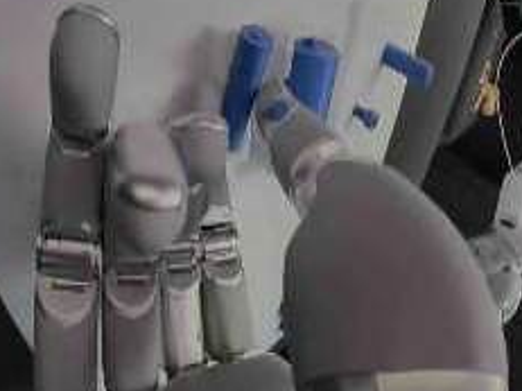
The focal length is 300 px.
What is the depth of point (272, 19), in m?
0.146
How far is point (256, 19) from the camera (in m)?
0.140
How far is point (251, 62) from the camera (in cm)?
12.8
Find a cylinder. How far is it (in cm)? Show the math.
Pixel: (312, 68)
Edges: (290, 70), (334, 81)
Size in pixels = sqrt((334 - 290)**2 + (81 - 70)**2) = 45 px
Actual size ~ 2.3 cm
Distance = focal length * actual size / size in pixels = 300 * 2.3 / 45 = 15.3 cm
